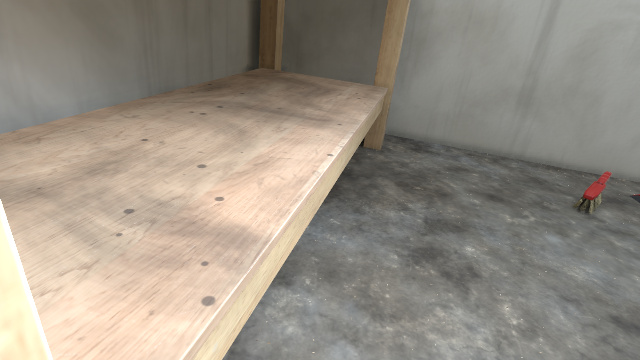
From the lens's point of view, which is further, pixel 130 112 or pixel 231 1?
pixel 231 1

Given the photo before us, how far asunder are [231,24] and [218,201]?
3.248 ft

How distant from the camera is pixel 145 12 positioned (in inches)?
34.08

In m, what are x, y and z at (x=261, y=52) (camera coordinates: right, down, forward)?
(-0.231, -0.504, 1.396)

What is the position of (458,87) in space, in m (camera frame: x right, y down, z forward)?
(0.570, -0.380, 1.454)

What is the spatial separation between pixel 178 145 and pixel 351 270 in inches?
16.37

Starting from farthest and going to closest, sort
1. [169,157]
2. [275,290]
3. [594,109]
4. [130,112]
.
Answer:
[594,109], [130,112], [275,290], [169,157]

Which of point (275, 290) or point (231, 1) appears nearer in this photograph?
point (275, 290)

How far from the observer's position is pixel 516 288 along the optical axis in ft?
2.426

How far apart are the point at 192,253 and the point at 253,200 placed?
4.90 inches

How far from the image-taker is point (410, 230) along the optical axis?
90.0 cm

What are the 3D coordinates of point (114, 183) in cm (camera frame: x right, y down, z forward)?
(-27.0, 0.5, 46.5)

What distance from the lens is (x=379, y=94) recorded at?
118.2cm

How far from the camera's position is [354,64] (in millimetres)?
1539

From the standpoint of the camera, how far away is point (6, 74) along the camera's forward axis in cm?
60.8

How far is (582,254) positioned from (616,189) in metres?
0.624

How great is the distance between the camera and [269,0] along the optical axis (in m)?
1.310

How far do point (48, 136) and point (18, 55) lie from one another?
17.2 cm

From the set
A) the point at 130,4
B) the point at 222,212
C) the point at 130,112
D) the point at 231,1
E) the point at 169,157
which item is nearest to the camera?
the point at 222,212

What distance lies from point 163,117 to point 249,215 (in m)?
0.419

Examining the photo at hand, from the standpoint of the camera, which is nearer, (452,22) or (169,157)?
(169,157)

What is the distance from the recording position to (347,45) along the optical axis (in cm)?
151.7

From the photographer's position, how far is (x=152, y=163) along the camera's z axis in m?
0.531
